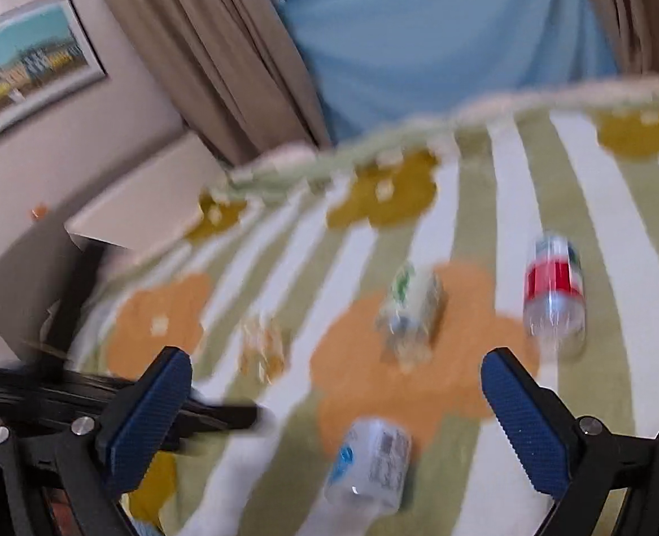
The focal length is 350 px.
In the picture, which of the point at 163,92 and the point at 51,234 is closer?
the point at 51,234

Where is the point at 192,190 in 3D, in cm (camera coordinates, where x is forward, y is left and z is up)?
(112.8, 47.7, 26.7)

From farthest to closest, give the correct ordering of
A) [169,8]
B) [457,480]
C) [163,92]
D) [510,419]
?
1. [163,92]
2. [169,8]
3. [457,480]
4. [510,419]

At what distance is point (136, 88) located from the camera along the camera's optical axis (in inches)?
43.63

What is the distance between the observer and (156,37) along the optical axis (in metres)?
1.005

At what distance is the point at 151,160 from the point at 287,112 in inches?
19.22

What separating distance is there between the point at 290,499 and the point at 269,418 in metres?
0.111

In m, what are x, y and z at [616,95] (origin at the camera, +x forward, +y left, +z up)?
(0.469, -0.597, 0.350)

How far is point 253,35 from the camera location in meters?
0.922

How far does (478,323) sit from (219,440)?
325 mm

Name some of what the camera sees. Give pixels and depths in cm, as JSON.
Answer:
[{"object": "red-label cup", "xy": [555, 288], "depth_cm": 26.9}, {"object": "green-label cup", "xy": [414, 308], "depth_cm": 35.4}, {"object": "orange-label cup", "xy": [263, 342], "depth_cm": 43.0}, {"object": "cloth", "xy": [633, 262], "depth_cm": 27.8}, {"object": "blue-label cup", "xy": [371, 463], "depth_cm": 22.8}]

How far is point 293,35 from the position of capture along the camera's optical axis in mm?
981

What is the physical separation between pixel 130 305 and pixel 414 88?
1.019 m

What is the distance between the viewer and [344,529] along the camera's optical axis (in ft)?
0.759

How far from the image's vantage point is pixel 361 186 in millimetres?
730

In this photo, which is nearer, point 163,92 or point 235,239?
point 235,239

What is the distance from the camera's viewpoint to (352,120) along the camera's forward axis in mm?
1146

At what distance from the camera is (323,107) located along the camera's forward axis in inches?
45.31
